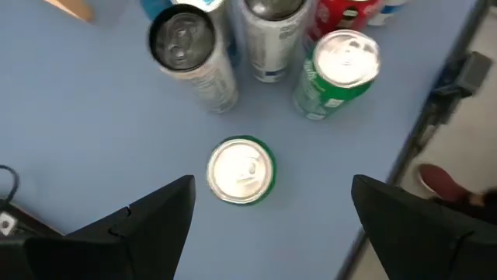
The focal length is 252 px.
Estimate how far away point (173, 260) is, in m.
0.085
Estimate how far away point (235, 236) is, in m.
0.330
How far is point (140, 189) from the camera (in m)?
0.334
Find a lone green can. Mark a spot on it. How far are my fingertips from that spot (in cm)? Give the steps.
Where the fingertips would meet: pixel (273, 186), depth ≈ 11.0 cm
Lone green can: pixel (241, 171), depth ≈ 21.5 cm
Ahead = object depth - fingertip depth = 21.5 - 11.0 = 10.5 cm
Right of the fingertips ≈ -1.8 cm
Down from the fingertips ≈ 0.5 cm
Straight-line distance = √(ahead² + right² + down²) = √(10.5² + (-1.8)² + 0.5²) = 10.7 cm
